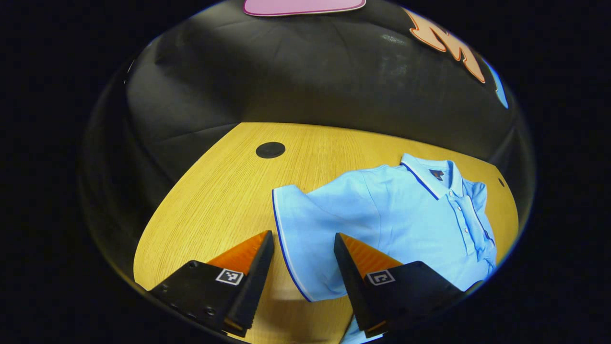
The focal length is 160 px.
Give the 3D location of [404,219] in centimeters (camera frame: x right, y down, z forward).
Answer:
(12.2, 6.5, 15.3)

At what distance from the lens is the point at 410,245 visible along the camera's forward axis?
0.405 ft

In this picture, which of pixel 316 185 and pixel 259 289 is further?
pixel 316 185

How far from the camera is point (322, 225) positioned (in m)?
0.14

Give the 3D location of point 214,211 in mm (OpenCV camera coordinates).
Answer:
(-106, 52, 151)

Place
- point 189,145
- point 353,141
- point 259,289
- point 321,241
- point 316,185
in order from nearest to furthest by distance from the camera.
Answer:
point 259,289 < point 321,241 < point 316,185 < point 353,141 < point 189,145

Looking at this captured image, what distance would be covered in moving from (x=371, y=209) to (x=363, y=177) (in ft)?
0.19

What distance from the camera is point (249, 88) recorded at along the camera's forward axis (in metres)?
0.28

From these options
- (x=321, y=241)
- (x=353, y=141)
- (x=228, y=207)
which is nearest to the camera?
(x=321, y=241)

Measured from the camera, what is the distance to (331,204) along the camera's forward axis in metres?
0.17

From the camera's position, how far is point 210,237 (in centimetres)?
12.5

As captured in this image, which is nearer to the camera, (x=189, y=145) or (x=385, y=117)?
(x=385, y=117)

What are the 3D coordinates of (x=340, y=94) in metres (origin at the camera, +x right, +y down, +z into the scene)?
(0.073, -0.187, 0.280)

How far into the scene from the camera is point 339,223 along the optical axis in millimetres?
147

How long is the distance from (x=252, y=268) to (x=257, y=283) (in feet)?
0.04

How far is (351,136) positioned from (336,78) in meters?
0.14

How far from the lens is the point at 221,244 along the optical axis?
0.396ft

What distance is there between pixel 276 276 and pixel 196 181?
18.3cm

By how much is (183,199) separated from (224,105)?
0.881 feet

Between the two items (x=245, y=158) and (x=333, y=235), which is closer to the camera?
(x=333, y=235)

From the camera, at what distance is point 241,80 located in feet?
0.85

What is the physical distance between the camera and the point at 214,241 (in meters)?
0.12

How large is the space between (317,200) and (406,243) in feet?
0.40
